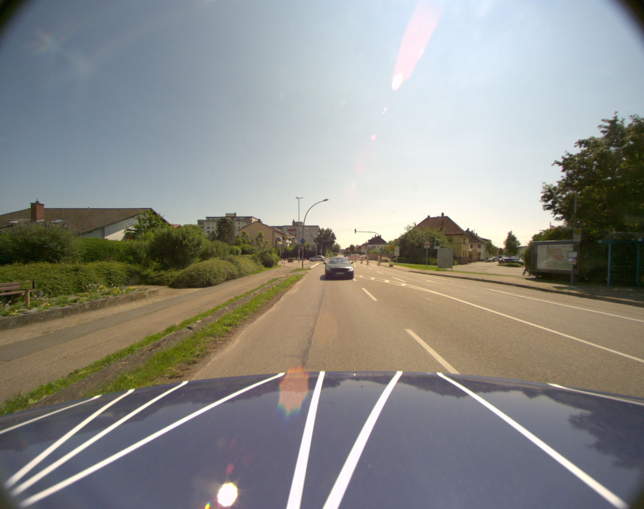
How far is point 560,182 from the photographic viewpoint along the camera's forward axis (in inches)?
552

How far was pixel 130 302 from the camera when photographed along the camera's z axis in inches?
339

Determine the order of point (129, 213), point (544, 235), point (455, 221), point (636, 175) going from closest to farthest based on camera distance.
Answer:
point (636, 175)
point (544, 235)
point (129, 213)
point (455, 221)

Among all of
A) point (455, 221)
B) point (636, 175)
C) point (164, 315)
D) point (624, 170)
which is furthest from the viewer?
point (455, 221)

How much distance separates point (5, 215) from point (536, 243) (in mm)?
51851

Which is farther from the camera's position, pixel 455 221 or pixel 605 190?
pixel 455 221

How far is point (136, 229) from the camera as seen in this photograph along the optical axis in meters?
26.5

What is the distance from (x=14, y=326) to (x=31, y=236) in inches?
384

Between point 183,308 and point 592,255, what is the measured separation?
68.6 feet

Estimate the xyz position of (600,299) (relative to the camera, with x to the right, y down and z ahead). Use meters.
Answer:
(11.38, 1.83, 9.25)

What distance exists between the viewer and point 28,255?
457 inches

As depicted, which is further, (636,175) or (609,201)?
(609,201)

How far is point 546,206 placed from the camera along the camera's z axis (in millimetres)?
14476

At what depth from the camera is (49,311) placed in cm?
655

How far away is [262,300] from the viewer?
7.88 metres

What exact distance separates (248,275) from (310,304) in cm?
1179

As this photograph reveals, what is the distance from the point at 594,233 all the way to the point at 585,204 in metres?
2.72

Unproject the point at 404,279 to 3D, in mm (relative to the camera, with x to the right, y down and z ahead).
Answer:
(5879, 1751, 16189)

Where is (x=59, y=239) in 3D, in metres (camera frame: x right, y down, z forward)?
(-13.93, -0.80, 12.18)

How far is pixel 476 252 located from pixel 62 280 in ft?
271

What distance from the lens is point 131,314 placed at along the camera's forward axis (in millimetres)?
7448

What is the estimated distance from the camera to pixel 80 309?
22.8ft
